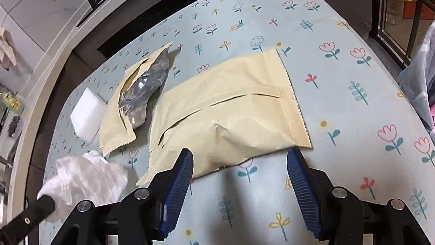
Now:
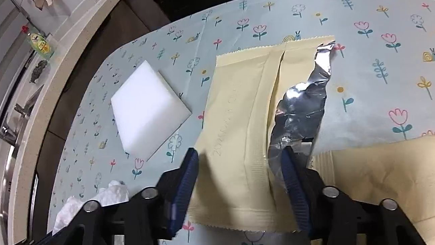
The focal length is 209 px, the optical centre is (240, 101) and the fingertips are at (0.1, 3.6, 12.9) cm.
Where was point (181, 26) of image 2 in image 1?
[109, 63]
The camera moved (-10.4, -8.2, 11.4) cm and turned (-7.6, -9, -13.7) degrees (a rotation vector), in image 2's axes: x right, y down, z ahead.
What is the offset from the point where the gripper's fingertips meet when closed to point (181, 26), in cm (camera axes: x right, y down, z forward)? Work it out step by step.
Match in image 1: (109, 63)
Lens distortion: too large to triangulate
Depth by eye ≈ 30.1 cm
Right of the camera ≈ -9.1 cm
Down from the camera ≈ -11.7 cm
From the fingertips = (right, down, depth) − fingertips = (-9.1, -11.7, 30.1) − (0.1, 3.6, 12.9) = (-9.2, -15.3, 17.2) cm
Would closing now pinch that exact spot? no
